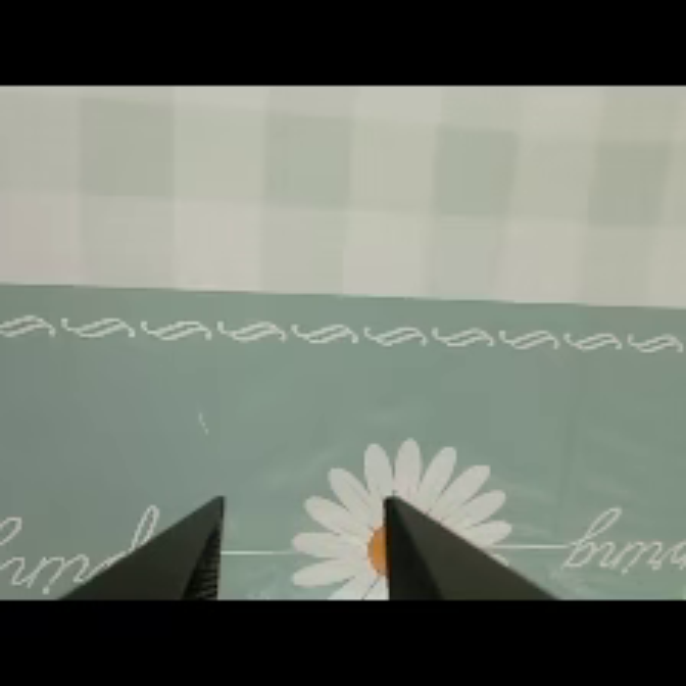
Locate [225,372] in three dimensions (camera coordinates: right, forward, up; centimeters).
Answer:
(-3.5, 34.2, 0.5)

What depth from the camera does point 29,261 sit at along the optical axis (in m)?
0.315

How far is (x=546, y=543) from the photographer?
39.3 centimetres

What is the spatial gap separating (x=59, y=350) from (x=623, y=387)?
29.1 centimetres

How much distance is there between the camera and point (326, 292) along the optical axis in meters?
0.341

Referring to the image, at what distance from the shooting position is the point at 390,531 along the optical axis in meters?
0.182

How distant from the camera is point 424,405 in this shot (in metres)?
0.362

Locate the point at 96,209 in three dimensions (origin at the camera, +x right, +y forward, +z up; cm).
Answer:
(-9.0, 31.5, 7.7)

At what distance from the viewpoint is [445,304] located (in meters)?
0.351

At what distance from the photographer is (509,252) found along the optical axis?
35.1 cm

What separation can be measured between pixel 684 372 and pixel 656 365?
18mm

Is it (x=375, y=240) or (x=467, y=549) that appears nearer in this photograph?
(x=467, y=549)

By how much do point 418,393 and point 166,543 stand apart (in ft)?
0.732

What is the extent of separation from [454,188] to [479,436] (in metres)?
0.128

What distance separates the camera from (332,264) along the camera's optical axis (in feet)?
1.108

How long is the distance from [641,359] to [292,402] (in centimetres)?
19.0

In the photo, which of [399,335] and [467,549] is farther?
[399,335]

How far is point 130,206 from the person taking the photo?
31.7 centimetres

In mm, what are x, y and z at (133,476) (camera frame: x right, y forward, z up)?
(-81, 346, -47)

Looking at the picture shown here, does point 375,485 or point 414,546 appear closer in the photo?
point 414,546

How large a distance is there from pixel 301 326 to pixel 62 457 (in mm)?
132
